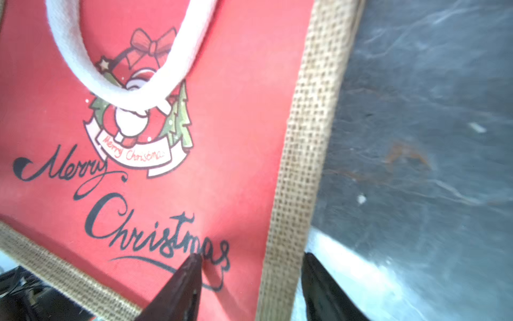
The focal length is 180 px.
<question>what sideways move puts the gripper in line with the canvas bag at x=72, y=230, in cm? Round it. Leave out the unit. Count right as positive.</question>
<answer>-13</answer>
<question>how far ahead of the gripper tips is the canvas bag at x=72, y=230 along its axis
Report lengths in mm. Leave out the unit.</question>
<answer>31</answer>
